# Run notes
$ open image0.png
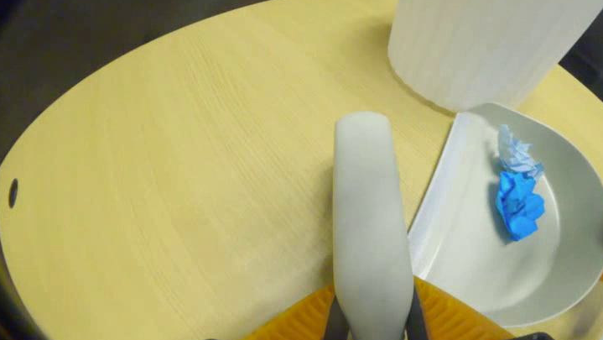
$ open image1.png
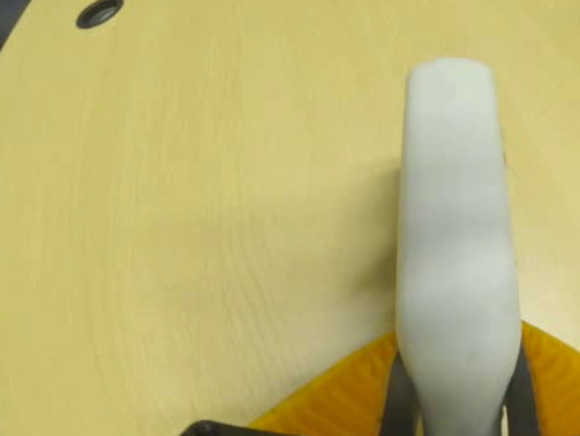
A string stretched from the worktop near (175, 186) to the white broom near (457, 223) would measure 8.1in.
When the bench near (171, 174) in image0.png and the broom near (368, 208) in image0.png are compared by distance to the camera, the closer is the broom.
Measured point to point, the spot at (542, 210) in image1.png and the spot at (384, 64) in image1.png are 6.6in apart.
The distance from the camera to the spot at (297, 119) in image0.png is 10.4in.
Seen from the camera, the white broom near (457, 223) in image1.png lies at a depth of 4.7in.
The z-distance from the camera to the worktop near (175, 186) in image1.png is 11.0in.
